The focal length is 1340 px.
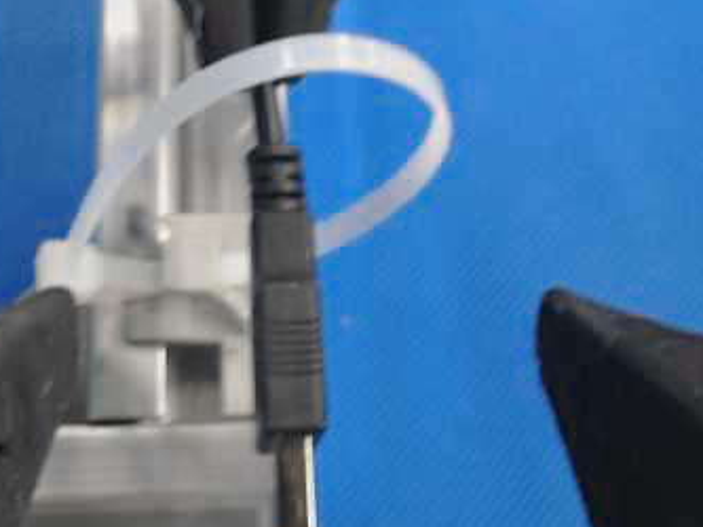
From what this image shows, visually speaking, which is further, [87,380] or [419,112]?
[419,112]

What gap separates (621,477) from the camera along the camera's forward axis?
0.422ft

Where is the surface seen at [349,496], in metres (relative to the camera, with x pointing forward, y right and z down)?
(0.209, 0.000, 0.036)

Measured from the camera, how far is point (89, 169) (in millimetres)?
232

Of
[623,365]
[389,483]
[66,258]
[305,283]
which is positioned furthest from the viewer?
[389,483]

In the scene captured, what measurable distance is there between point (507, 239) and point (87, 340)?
0.263 ft

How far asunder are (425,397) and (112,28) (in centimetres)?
7.8

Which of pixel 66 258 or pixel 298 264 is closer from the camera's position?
pixel 298 264

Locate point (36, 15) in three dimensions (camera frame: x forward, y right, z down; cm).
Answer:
(24.7, -5.8, -4.6)

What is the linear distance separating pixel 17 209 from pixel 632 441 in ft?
0.452

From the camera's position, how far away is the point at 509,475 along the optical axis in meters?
0.213

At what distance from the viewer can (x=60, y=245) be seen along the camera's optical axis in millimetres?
178

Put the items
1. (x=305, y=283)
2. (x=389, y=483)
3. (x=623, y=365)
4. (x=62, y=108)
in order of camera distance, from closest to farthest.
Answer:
(x=623, y=365) < (x=305, y=283) < (x=389, y=483) < (x=62, y=108)

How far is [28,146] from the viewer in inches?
9.20

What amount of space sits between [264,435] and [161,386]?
0.039 m

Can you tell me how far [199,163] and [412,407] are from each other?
0.053 metres

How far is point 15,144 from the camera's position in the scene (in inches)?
9.20

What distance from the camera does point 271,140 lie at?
0.535 feet

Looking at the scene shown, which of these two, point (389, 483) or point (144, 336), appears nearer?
point (144, 336)

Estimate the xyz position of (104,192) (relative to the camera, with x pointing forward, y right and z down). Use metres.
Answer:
(0.162, -0.030, -0.009)

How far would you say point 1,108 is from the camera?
0.777 ft

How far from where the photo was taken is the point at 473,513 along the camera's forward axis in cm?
21.0

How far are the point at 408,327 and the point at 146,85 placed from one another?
0.058 meters
